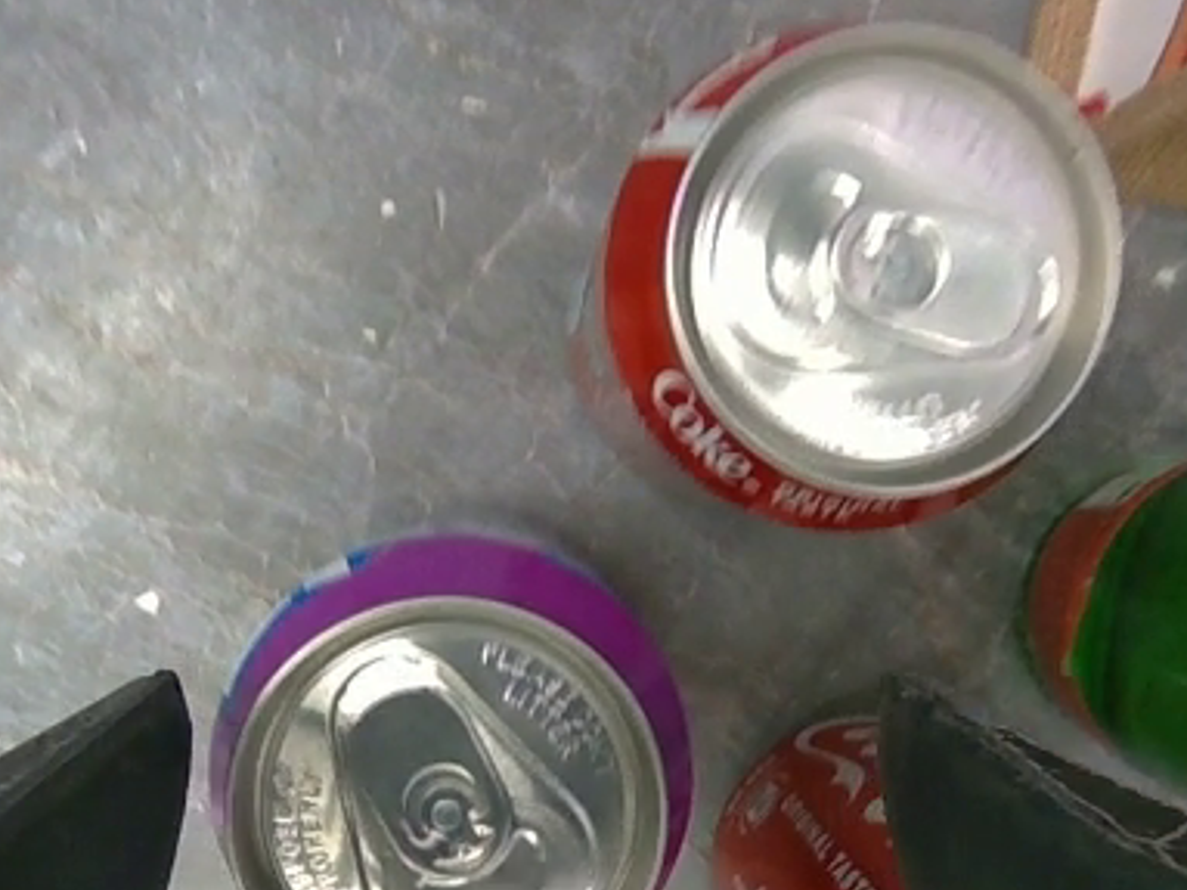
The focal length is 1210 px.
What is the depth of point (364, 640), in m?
0.144
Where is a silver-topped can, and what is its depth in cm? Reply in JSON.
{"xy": [454, 761], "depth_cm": 14.6}
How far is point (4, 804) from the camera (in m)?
0.102
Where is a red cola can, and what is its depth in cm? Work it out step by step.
Location: (850, 289)
Endpoints: (776, 520), (940, 29)
Span in the image = sqrt((940 - 776)**2 + (520 - 29)**2) = 518 px
Physical span ~ 6.1 cm
Distance = focal length * physical span / span in the image = 1210 * 6.1 / 518 = 14.2 cm
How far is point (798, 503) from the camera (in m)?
0.152
